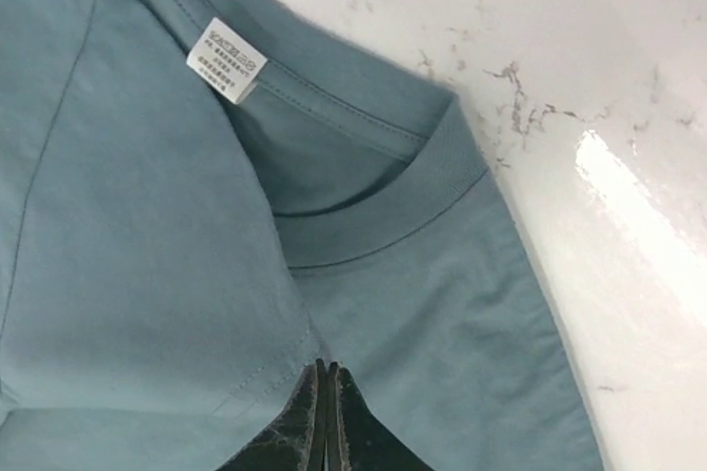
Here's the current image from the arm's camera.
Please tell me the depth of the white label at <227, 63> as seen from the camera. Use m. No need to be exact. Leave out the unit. 0.20
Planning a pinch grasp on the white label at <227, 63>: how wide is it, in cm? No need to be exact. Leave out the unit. 3
